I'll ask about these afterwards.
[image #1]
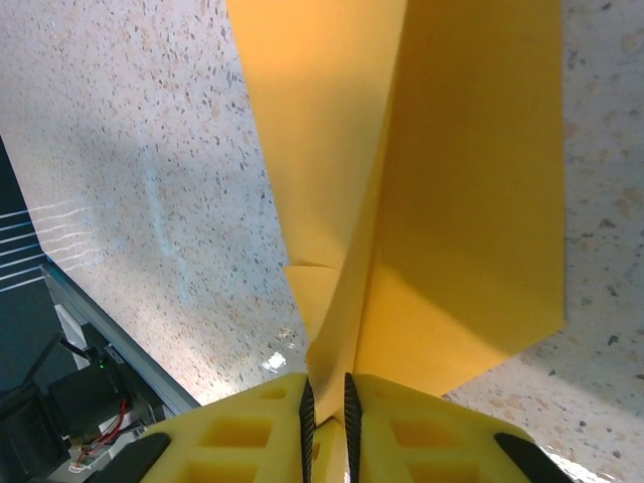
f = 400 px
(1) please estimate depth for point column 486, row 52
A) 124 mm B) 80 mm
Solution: B) 80 mm
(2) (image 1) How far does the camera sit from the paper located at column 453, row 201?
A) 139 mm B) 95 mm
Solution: B) 95 mm
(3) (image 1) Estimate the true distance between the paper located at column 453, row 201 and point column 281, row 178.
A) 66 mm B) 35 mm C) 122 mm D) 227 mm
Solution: A) 66 mm
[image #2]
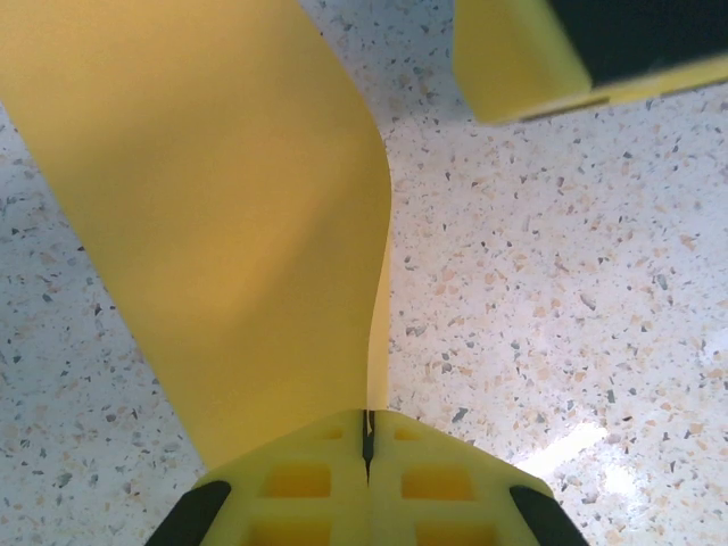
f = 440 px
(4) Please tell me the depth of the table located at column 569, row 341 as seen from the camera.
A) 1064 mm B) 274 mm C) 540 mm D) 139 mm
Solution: D) 139 mm
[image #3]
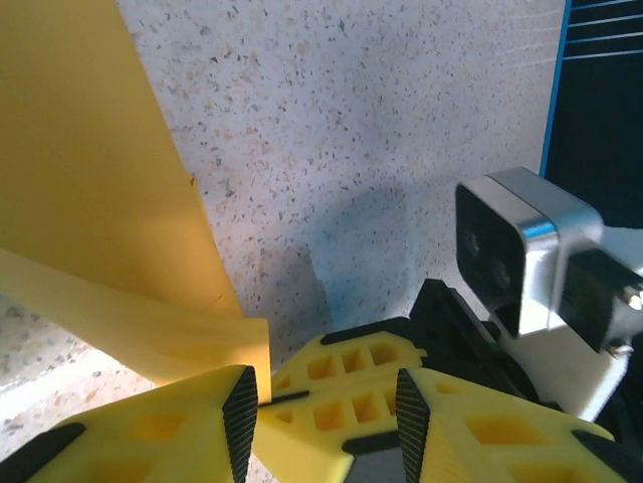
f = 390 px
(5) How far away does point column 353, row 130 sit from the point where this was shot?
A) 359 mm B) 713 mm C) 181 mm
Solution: C) 181 mm
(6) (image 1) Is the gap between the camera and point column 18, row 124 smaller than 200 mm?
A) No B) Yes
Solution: A) No
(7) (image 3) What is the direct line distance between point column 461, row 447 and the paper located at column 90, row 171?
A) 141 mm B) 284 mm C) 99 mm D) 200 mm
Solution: C) 99 mm
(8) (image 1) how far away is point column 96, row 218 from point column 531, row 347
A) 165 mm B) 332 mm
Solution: B) 332 mm
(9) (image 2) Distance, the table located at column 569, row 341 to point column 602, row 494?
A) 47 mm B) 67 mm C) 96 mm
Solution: A) 47 mm
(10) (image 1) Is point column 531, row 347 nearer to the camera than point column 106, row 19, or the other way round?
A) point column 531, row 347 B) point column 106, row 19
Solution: A) point column 531, row 347
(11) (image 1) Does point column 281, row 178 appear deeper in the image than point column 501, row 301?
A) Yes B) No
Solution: A) Yes
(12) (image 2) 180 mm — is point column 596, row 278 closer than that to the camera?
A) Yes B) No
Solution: A) Yes
